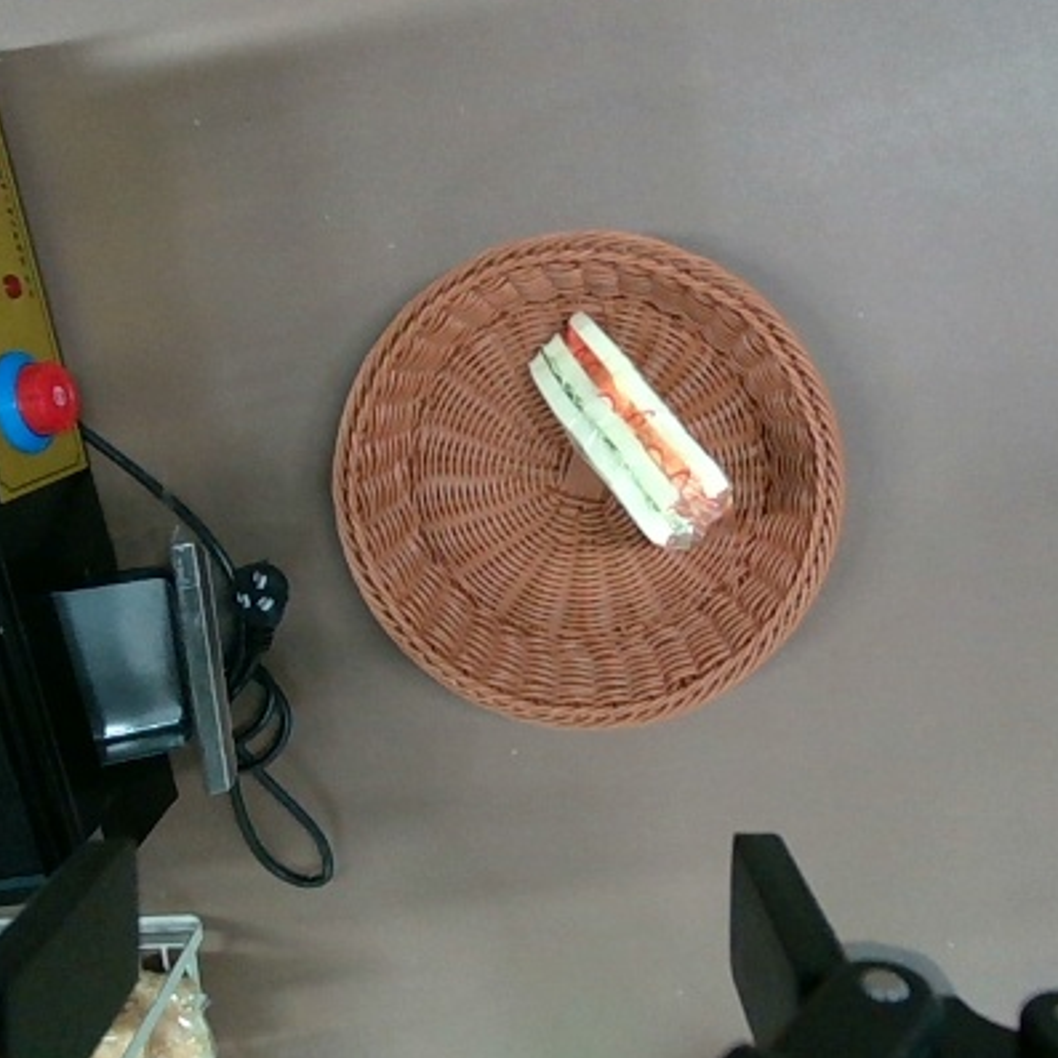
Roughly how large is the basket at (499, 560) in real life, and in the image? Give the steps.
Actual span: about 29.1 cm
Edge pixels: (334, 479), (843, 479)
Span in the image = 843 - 334 = 509 px
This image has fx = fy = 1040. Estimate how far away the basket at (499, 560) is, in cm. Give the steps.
Distance from the camera = focal length * actual span / span in the image = 1040 * 29.1 / 509 = 59.5 cm
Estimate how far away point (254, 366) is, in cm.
63.8
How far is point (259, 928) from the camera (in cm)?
71.2
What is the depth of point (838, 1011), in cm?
10.1
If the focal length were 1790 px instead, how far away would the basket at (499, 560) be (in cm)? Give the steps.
Distance from the camera = focal length * actual span / span in the image = 1790 * 29.1 / 509 = 102.3 cm
